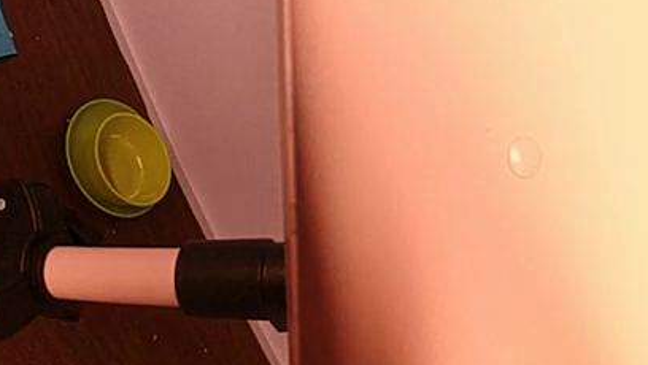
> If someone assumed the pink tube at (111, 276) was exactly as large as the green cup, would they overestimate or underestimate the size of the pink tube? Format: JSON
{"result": "overestimate"}
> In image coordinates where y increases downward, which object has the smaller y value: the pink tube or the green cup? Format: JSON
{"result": "the green cup"}
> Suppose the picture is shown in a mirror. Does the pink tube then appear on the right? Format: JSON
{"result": "yes"}
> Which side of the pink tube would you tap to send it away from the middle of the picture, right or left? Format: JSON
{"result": "right"}
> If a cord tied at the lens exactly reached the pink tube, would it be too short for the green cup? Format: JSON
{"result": "yes"}
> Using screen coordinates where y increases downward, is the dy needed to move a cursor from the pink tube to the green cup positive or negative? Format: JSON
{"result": "negative"}
